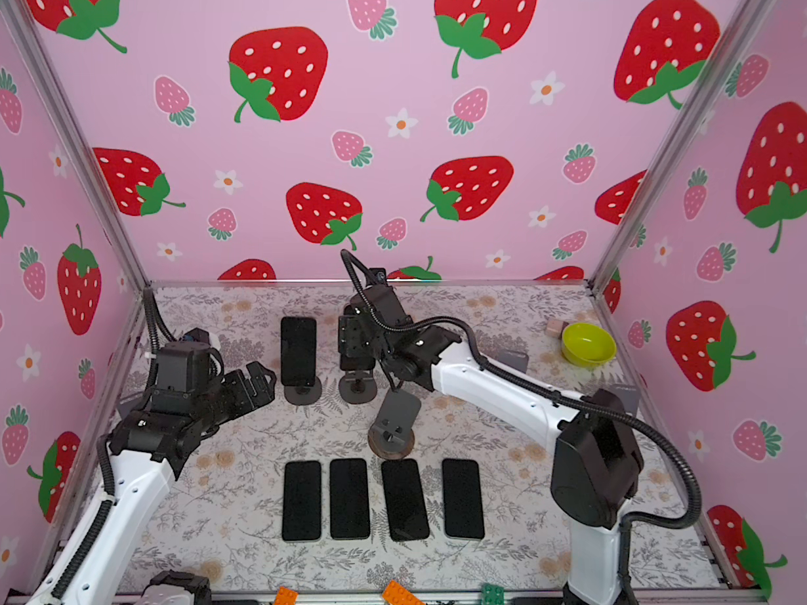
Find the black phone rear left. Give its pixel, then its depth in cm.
(299, 335), 95.5 cm
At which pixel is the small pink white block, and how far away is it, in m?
(554, 326), 1.122 m
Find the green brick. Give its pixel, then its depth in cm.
(495, 596), 76.8 cm
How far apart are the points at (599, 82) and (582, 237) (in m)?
0.379
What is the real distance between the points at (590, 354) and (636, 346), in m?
0.145
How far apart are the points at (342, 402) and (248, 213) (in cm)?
49.0
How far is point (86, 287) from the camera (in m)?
1.021
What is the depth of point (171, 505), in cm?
88.0
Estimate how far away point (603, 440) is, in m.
0.550
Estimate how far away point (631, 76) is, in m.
0.884
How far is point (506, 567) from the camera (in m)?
0.811
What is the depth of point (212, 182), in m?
1.049
